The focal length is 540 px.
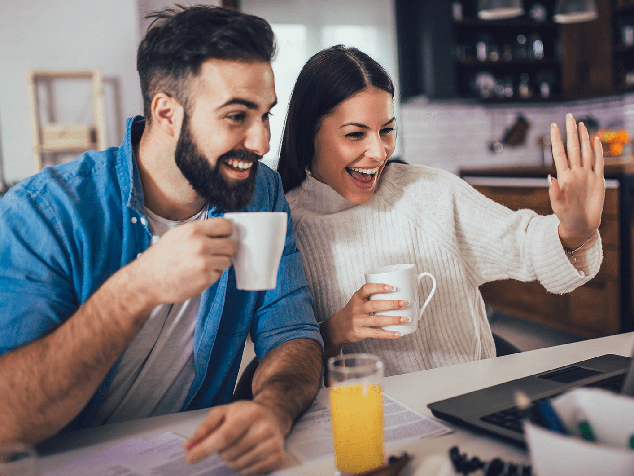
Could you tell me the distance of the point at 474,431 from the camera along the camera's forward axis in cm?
73

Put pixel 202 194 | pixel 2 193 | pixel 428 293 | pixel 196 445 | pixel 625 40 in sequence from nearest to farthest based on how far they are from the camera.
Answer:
pixel 196 445
pixel 202 194
pixel 428 293
pixel 2 193
pixel 625 40

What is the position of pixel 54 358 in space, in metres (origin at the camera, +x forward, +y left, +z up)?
(0.77, 0.38, -0.17)

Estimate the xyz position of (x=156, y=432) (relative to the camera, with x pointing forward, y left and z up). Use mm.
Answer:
(809, 244, -295)

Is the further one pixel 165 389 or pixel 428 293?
pixel 428 293

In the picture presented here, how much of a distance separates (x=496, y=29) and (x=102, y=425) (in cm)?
490

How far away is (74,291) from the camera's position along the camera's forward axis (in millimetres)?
962

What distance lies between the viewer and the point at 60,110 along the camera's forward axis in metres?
3.67

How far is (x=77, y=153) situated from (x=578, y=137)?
3504mm

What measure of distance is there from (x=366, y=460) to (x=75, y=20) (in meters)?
3.84

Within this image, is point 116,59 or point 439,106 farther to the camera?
point 439,106

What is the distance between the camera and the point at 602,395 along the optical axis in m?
0.54

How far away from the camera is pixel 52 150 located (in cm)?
358

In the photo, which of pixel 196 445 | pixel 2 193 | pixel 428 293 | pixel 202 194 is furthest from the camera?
pixel 2 193

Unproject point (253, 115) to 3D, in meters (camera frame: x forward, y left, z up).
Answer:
(0.99, 0.12, 0.23)

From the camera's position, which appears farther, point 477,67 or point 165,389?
point 477,67

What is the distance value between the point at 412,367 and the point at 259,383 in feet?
1.70

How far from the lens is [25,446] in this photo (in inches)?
22.1

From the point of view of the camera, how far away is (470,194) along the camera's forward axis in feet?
4.72

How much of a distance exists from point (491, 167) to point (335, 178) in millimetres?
3086

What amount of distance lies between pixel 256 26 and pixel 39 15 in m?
3.25

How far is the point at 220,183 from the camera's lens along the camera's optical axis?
101 cm

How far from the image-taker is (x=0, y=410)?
2.53 ft
